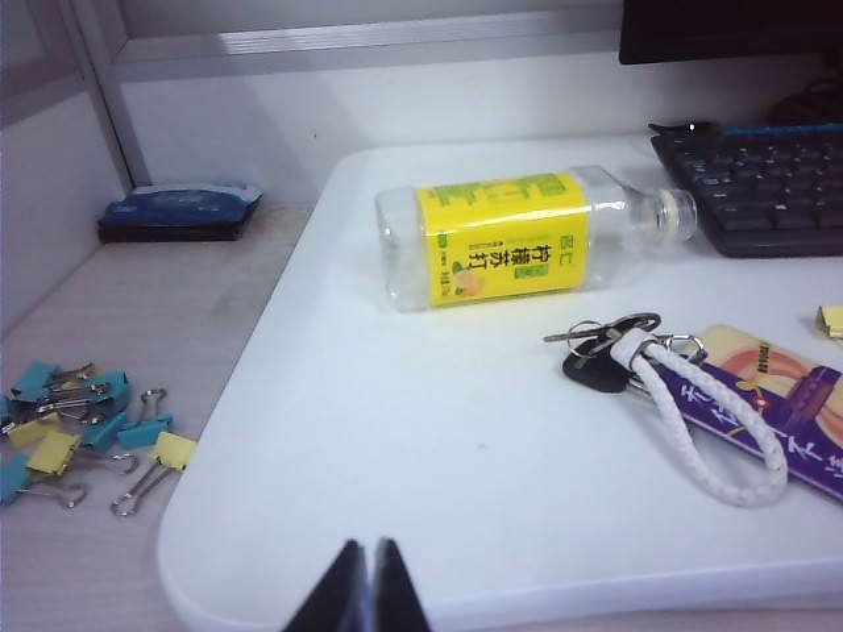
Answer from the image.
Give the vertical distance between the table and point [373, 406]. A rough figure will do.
0 cm
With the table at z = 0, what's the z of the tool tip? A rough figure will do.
9 cm
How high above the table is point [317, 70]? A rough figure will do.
7 cm
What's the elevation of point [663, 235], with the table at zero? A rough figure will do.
2 cm
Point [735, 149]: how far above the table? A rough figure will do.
3 cm
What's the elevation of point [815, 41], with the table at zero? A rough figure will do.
9 cm
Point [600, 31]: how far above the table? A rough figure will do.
9 cm
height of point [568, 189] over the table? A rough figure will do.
6 cm
